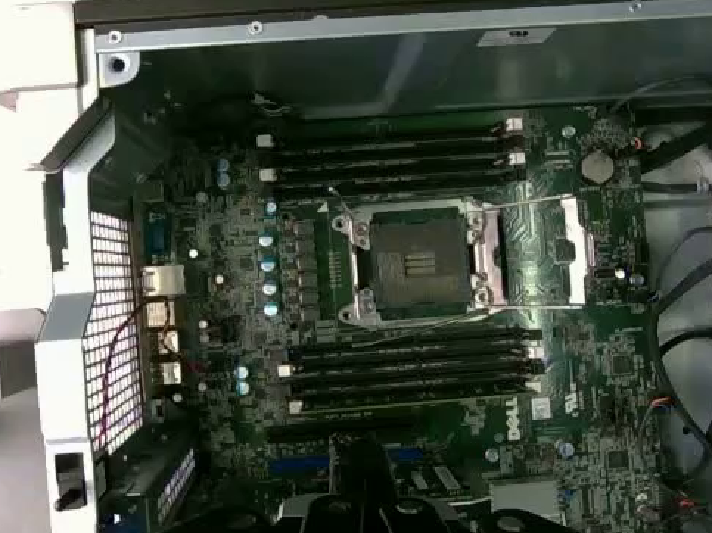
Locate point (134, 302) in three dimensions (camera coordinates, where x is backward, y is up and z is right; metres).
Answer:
(-0.308, -0.019, -0.119)

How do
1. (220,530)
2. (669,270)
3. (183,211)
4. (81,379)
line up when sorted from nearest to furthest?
1. (220,530)
2. (81,379)
3. (183,211)
4. (669,270)

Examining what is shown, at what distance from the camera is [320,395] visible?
1.139 feet

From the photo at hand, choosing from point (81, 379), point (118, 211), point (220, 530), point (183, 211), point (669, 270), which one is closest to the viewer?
point (220, 530)

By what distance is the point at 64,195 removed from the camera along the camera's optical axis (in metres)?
0.213

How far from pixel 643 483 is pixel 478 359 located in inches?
5.15

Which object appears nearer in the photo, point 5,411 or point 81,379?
point 81,379

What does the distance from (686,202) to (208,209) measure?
306 millimetres

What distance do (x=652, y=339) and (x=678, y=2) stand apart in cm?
20.8

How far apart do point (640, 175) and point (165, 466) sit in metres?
0.325

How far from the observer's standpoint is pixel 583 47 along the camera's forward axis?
0.825ft

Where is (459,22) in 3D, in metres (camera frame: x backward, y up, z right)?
(-0.210, 0.087, 0.037)

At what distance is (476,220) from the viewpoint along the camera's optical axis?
1.170 feet

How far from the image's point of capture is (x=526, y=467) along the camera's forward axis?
1.191 feet

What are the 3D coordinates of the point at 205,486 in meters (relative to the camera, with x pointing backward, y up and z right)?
(-0.341, -0.131, -0.089)

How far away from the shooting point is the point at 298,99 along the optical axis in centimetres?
31.1

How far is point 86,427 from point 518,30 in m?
0.222

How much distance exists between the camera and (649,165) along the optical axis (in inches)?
14.95

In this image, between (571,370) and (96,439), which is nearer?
(96,439)

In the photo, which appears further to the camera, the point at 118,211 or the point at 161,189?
the point at 161,189

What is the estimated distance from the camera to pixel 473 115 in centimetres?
36.1

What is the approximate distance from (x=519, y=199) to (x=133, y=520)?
273mm

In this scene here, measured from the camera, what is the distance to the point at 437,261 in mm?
357
